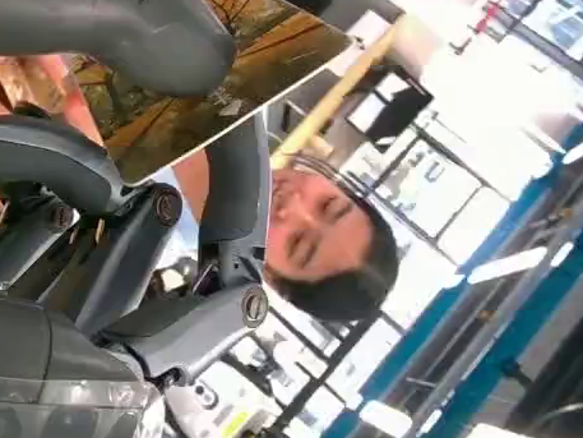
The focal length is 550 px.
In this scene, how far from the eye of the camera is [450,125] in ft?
16.47

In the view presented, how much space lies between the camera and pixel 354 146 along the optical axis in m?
3.25

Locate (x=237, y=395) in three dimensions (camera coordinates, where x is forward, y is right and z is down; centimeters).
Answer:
(185.6, -18.4, 58.5)

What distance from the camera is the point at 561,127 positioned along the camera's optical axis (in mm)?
5078

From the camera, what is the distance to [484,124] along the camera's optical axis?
5021mm

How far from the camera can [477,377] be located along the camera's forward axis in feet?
13.37

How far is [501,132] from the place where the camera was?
16.504ft

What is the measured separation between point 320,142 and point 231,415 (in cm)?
182.0

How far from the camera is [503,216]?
4.98m

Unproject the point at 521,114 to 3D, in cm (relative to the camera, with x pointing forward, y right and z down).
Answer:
(504.8, 198.5, -92.2)

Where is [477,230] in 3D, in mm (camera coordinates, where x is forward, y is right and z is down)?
(4984, 1579, 92)

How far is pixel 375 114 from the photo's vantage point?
10.684 ft

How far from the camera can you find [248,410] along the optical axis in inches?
72.85
